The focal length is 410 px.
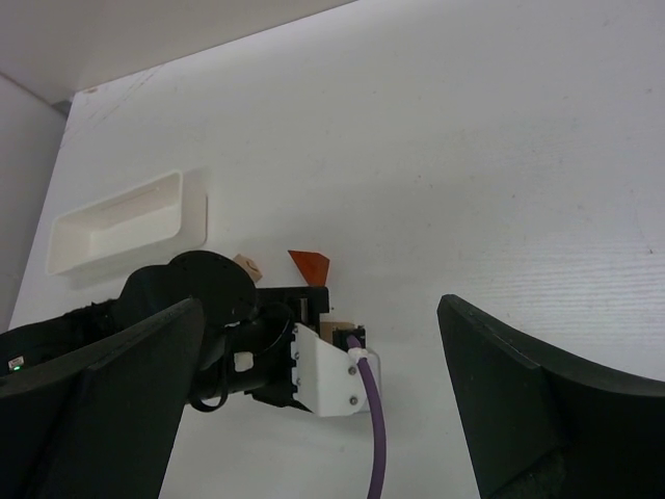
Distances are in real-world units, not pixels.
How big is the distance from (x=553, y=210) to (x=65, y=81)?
2.938 ft

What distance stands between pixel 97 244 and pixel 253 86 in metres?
0.36

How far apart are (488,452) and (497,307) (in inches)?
12.06

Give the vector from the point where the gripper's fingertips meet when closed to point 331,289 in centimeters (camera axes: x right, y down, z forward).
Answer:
(0.2, 2.2, 31.5)

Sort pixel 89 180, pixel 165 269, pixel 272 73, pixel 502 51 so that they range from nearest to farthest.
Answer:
pixel 165 269, pixel 502 51, pixel 272 73, pixel 89 180

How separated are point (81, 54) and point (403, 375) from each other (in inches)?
30.41

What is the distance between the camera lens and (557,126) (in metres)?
0.41

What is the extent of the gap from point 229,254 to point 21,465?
48.6cm

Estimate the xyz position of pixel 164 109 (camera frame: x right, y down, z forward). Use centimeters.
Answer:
(-28.7, -24.1, 68.8)

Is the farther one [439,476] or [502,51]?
[502,51]

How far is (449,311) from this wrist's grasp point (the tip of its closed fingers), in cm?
4.5

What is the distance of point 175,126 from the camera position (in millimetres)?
664

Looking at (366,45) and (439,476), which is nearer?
(439,476)

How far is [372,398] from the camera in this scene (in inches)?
10.72

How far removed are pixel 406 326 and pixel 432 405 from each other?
78mm

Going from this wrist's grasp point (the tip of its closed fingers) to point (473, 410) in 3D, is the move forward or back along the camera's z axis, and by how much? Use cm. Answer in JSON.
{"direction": "back", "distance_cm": 3.5}

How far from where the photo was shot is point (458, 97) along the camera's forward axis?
46.5 centimetres

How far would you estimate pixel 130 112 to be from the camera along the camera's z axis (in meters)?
0.73

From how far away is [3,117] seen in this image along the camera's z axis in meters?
0.80

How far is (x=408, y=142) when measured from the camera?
0.48m

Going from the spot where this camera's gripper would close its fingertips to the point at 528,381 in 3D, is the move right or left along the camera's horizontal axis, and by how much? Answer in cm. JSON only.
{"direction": "right", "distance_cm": 4.3}

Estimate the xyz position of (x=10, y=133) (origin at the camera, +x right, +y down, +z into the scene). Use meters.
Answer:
(-0.649, -0.238, 0.814)

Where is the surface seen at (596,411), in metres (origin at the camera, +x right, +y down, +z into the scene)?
(0.038, 0.023, 0.059)

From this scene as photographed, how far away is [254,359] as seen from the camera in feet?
0.99

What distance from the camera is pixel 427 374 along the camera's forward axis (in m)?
0.40

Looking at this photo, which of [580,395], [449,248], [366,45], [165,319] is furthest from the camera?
[366,45]

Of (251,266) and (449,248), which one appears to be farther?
(251,266)
